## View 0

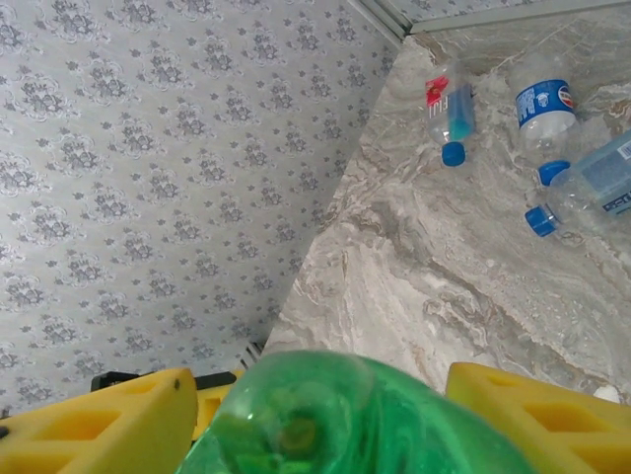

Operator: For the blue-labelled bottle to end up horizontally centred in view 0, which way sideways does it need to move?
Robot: left
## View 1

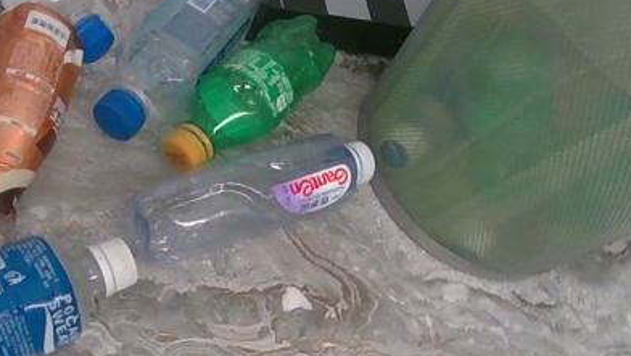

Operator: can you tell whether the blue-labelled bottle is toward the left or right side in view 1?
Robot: left
